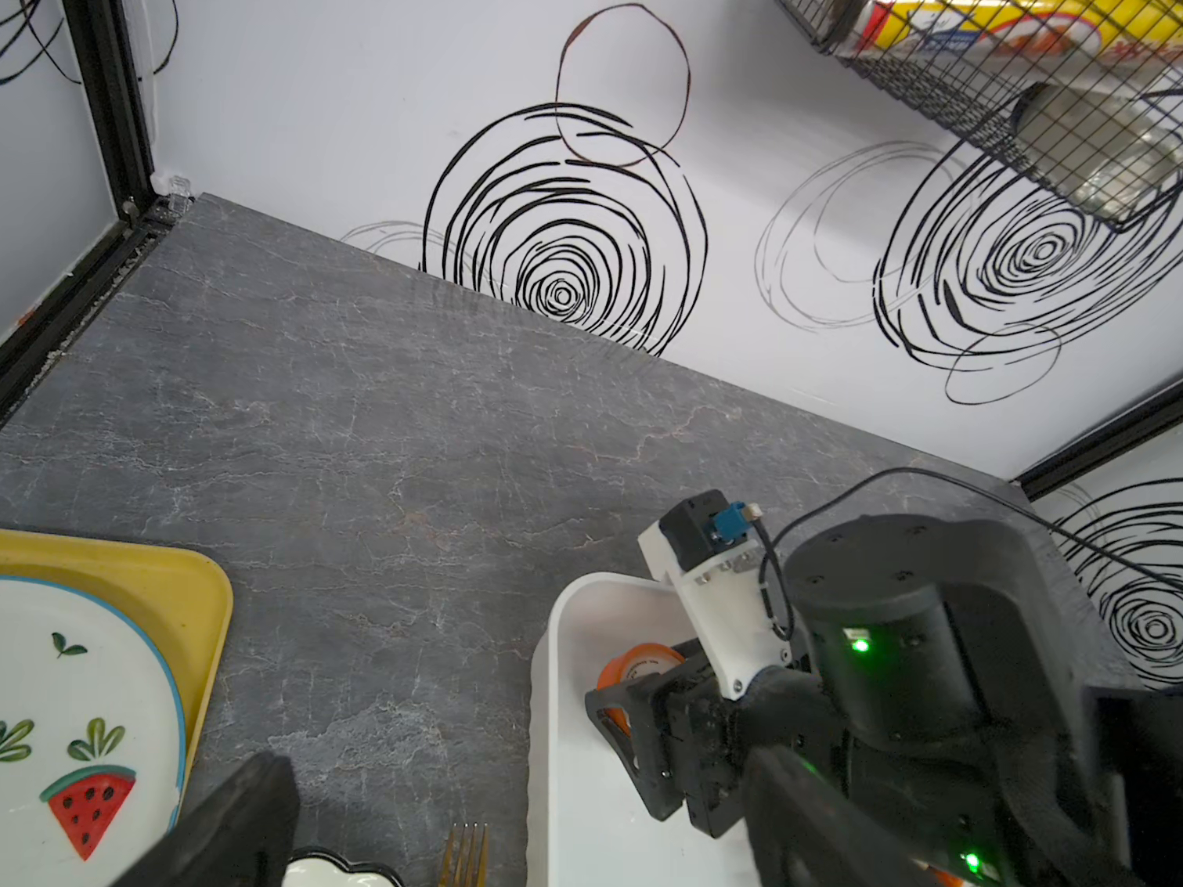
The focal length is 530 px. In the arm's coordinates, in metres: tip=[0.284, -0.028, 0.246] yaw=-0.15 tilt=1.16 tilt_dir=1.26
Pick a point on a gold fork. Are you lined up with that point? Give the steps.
Gold fork: pixel (463, 869)
Spot straight below the gripper: (371, 857)
Gap right in the image ~ 0.055 m
Gap up in the image ~ -0.002 m
Image right, in the arm's axes = (cos(yaw), sin(yaw)) = (cos(-0.15), sin(-0.15)) = (0.989, -0.149)
Image up, in the arm's axes = (-sin(yaw), cos(yaw)) = (0.149, 0.989)
Move = gap right * image right + gap up * image up = 0.055 * (0.989, -0.149) + (-0.002) * (0.149, 0.989) = (0.054, -0.010) m
Goal = tip + move = (0.284, -0.028) + (0.054, -0.010) = (0.338, -0.038) m
Length of the move = sqrt(0.054**2 + (-0.010)**2) = 0.055 m
Lined up (within 0.02 m)? 0.055 >= 0.02, so no
